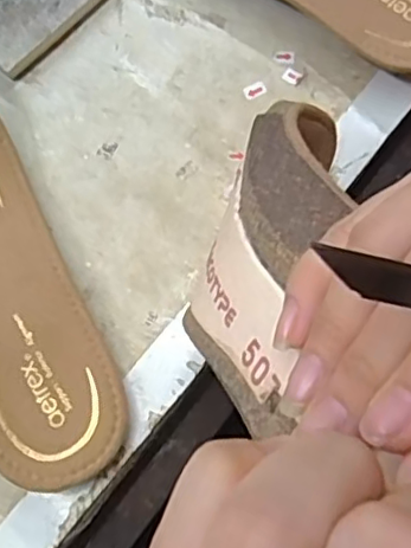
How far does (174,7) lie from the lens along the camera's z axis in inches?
13.72

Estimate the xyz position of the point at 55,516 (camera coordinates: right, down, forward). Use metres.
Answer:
(-0.063, 0.098, 0.298)

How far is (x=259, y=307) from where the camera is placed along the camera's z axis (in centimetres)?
21.0

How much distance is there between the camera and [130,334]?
1.030 ft

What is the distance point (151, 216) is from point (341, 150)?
0.10 metres

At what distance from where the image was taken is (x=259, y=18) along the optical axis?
0.34 metres

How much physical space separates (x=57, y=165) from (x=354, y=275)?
22.7 cm

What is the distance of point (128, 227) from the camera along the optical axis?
325 millimetres

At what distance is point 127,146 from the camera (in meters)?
0.33

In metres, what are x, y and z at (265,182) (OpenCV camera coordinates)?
(0.020, -0.030, 0.220)

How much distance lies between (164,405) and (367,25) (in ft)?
0.65

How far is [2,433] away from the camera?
0.933 feet

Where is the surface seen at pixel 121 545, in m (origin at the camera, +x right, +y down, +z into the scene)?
(-0.039, 0.121, 0.331)

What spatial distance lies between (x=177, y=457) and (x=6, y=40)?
22.0 centimetres

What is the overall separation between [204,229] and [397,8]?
141mm

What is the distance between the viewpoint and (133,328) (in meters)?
0.32

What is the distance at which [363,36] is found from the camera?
30.9cm

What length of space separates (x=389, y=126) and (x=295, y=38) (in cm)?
6.6
